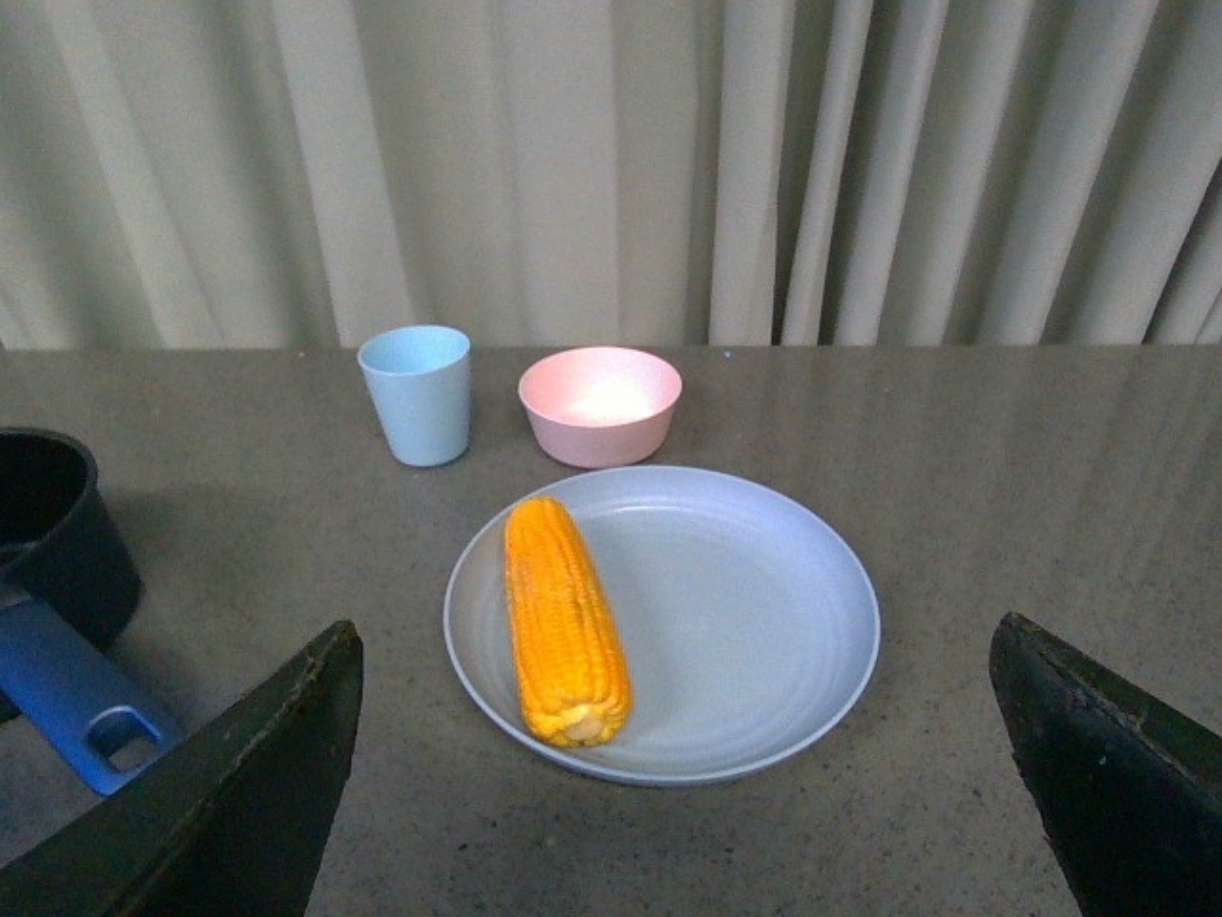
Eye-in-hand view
1. I need the actual distance from the corn located at (564, 616) to the pot handle located at (67, 696), not the on-screen one.
[A] 0.67m
[B] 0.36m
[C] 0.11m
[D] 0.20m
D
2. Planning a pinch grasp: is the corn located at (564, 616) narrower than the 0.039m finger gap?
[A] Yes
[B] No
B
3. Order the corn located at (564, 616) and the pot handle located at (67, 696) by distance to the camera: which is closest?
[A] the pot handle
[B] the corn
A
